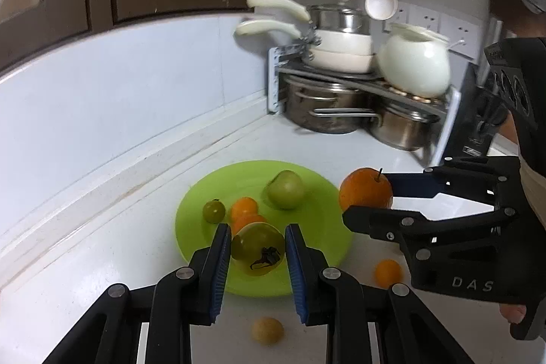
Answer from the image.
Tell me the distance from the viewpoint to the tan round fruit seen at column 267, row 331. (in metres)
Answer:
0.165 metres.
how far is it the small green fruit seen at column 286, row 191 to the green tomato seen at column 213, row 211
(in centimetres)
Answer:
9.3 centimetres.
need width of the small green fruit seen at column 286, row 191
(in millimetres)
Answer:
47 millimetres.
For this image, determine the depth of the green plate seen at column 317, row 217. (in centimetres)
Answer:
29.0 centimetres.
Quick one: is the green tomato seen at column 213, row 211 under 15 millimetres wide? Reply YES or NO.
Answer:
NO.
